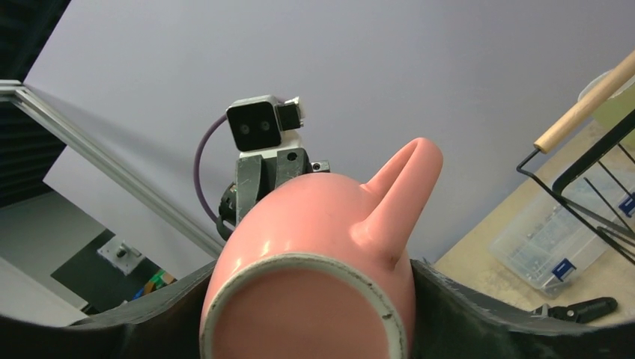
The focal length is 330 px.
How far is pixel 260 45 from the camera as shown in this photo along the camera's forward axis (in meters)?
0.645

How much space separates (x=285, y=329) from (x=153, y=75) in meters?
0.727

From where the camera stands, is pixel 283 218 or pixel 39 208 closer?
pixel 283 218

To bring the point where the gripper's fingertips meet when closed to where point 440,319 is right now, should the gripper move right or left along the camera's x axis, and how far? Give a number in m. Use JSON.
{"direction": "right", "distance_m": 0.042}

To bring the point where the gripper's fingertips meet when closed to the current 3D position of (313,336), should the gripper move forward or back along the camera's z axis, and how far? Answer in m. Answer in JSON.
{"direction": "back", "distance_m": 0.051}

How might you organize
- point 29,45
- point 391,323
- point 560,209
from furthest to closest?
1. point 29,45
2. point 560,209
3. point 391,323

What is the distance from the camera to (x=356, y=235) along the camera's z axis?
0.103 m

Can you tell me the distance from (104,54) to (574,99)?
957mm

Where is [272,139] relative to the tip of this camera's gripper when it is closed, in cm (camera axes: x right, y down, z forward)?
(-4.1, -7.4, 13.6)

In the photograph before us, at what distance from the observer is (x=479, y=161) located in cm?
67.9

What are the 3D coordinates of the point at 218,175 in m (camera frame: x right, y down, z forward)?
(-0.233, -0.018, 0.722)

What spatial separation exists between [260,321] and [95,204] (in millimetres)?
948

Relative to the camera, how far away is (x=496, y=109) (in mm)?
648

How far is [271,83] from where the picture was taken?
664 millimetres

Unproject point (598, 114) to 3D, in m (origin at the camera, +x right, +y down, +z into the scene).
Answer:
(0.419, -0.106, 0.488)

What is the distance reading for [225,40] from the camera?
64.7 centimetres

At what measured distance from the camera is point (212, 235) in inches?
29.85

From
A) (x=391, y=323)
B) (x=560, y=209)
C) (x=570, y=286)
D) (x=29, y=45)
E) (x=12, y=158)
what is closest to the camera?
(x=391, y=323)

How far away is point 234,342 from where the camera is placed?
96 millimetres

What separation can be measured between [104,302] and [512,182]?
1.190 metres

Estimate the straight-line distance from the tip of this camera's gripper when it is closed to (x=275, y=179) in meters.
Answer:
0.114

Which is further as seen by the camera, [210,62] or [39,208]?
[39,208]

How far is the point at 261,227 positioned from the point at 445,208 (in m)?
0.672

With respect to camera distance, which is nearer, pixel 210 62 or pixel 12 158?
pixel 210 62

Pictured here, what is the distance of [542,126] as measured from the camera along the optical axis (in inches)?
25.60

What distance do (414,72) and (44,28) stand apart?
3.071m

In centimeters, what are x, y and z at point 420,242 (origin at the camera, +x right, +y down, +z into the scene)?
(22.2, 13.5, 74.1)
